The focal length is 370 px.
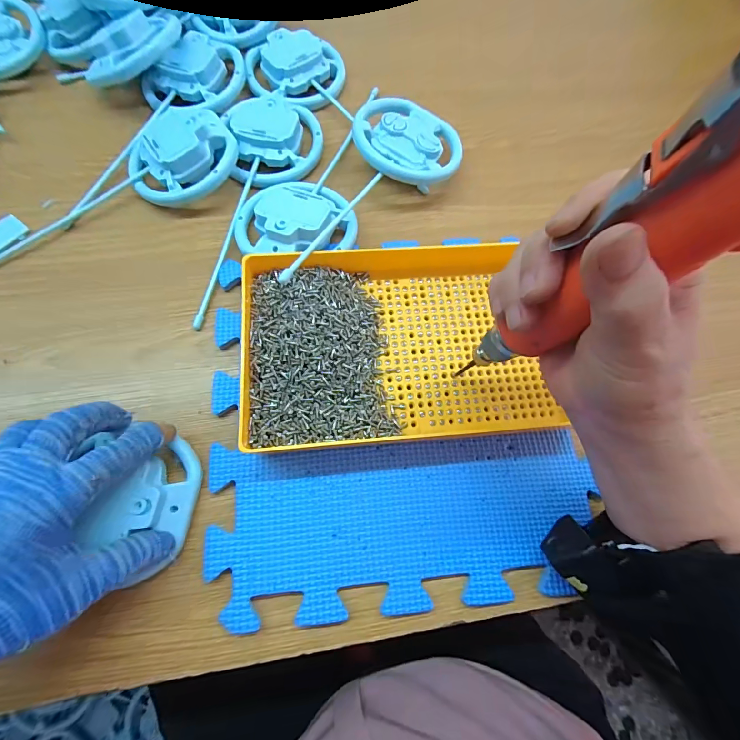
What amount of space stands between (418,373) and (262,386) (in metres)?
0.12

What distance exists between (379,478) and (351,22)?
0.49 m

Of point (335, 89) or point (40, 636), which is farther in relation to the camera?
point (335, 89)

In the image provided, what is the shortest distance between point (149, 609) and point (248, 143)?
1.273ft

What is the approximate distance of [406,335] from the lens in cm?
29.0

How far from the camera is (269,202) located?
12.33 inches

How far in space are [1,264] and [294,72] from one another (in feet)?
1.10

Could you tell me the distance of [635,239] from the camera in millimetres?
110

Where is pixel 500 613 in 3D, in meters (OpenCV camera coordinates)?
(0.088, 0.165, 0.249)

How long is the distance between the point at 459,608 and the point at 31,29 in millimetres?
693

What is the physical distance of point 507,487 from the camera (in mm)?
267

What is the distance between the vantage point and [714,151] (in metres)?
0.10

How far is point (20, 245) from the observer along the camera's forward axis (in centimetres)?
32.8

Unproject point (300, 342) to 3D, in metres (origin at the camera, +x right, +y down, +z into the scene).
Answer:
(-0.049, -0.019, 0.260)

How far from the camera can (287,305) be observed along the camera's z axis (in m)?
0.28

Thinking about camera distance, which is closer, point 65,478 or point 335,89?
point 65,478

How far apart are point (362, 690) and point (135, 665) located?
18.1 cm

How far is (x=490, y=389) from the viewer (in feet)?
0.92

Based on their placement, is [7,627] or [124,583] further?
[124,583]

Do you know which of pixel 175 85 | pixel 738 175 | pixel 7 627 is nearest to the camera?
pixel 738 175

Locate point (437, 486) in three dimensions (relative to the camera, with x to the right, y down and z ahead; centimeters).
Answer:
(4.9, 8.5, 26.5)

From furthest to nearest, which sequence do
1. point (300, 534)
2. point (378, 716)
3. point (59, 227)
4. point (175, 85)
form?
1. point (175, 85)
2. point (59, 227)
3. point (378, 716)
4. point (300, 534)

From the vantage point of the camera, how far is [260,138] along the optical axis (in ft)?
1.12
